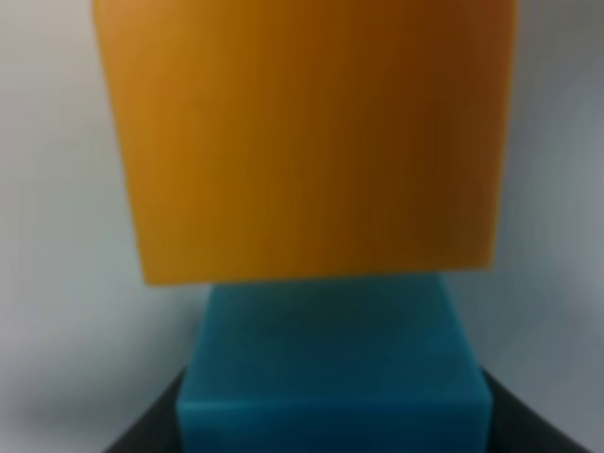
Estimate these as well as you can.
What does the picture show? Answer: A blurry close-up of an orange block and a teal-blue block against a plain grey background.
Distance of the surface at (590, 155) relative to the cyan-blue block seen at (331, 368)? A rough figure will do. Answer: Approx. 3in
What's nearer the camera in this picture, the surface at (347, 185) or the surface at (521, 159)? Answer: The surface at (347, 185)
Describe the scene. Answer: An orange block fills the upper middle of a blurry close-up, with a teal-blue block directly below it in the picture. The background is a plain, pale grey surface with soft shadows. Dark shapes show beside the blue block at the bottom edge.
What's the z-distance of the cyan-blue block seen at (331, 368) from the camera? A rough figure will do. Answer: Approx. 4in
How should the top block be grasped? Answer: Gently, by two opposite sides
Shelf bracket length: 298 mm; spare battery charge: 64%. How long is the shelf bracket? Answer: 298 mm
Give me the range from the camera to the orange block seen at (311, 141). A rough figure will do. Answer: Approx. 3in
